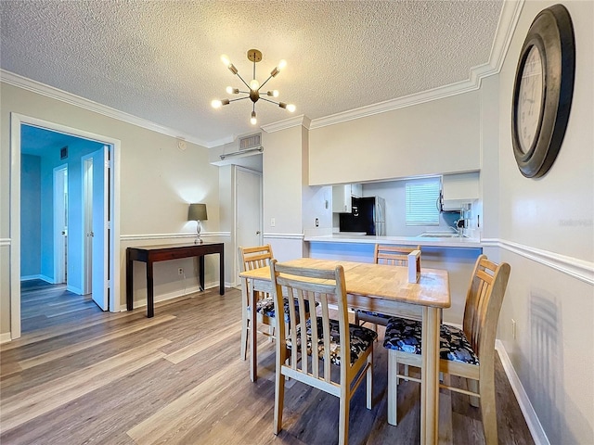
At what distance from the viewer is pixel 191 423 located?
1434 mm

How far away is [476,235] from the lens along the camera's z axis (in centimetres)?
282

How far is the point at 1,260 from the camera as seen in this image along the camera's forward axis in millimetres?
2381

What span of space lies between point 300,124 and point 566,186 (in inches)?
110

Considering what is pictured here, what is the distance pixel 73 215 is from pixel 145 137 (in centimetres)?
196

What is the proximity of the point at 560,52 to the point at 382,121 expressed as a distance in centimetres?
200

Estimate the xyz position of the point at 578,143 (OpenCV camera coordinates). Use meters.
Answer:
(1.07, -0.30, 0.95)

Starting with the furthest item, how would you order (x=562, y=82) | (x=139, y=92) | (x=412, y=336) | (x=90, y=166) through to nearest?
1. (x=90, y=166)
2. (x=139, y=92)
3. (x=412, y=336)
4. (x=562, y=82)

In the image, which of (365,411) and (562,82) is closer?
(562,82)

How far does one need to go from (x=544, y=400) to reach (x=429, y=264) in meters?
1.58

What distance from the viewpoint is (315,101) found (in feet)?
9.49

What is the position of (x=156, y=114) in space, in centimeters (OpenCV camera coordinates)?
(-180, -139, 323)

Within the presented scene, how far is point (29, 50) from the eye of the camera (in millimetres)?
2016

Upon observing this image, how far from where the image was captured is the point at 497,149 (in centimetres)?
228

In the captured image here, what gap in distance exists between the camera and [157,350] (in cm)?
224

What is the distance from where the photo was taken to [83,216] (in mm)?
3883

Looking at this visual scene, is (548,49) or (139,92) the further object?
(139,92)

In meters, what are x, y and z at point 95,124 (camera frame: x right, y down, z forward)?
(-2.41, -1.17, 3.00)

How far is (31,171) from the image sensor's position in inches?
195

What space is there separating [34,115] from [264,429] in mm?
3537

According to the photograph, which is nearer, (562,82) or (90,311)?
(562,82)

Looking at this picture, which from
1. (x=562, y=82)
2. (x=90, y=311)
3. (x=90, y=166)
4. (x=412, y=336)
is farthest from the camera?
(x=90, y=166)

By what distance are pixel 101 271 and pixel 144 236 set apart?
2.10 ft
